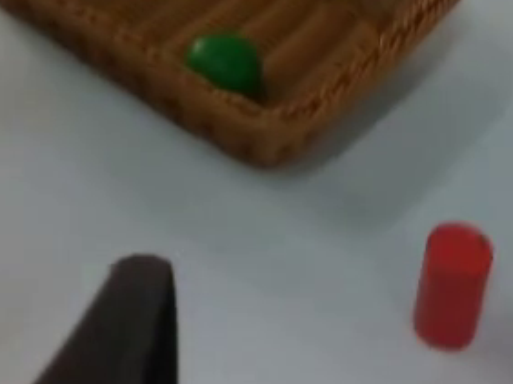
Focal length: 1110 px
the cylinder breadth - 2.9 centimetres
closer one (the ball, the cylinder) - the cylinder
